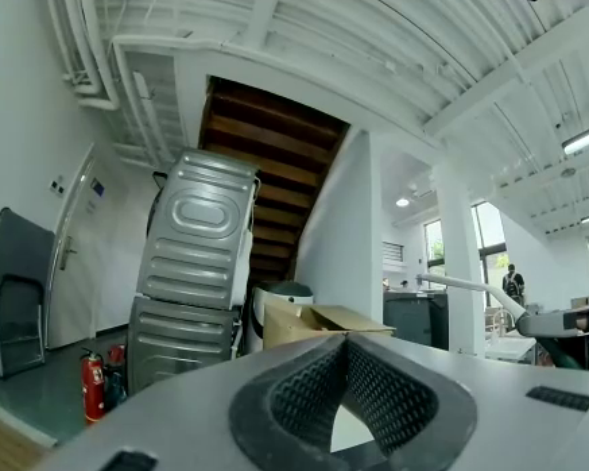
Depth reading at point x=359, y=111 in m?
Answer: About 1.39 m.
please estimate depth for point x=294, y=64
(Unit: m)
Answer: Around 1.15 m.
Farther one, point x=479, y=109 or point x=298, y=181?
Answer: Point x=298, y=181 lies farther out.
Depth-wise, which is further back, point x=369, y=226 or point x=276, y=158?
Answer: Point x=276, y=158 is further away.
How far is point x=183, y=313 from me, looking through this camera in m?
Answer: About 0.92 m.
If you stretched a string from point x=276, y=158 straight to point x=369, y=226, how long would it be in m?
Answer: Roughly 1.15 m.
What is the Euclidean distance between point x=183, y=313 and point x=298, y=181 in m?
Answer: Best guess: 1.52 m.
